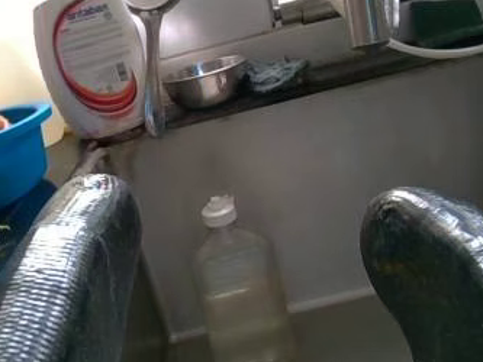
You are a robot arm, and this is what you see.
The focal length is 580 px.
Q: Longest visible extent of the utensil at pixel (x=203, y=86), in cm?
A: 7.3
